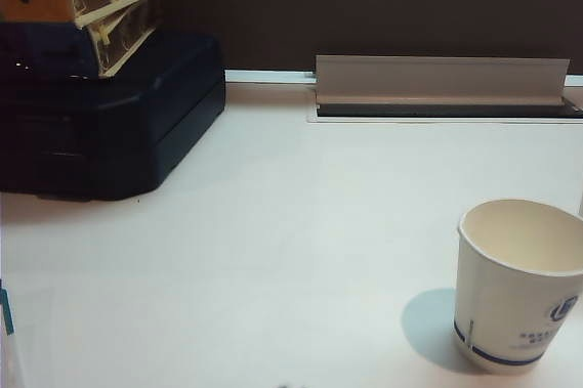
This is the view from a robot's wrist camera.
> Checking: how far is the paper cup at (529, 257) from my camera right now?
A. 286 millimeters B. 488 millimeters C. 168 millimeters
A
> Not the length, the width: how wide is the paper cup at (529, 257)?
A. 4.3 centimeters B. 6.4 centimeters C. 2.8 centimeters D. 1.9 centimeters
B
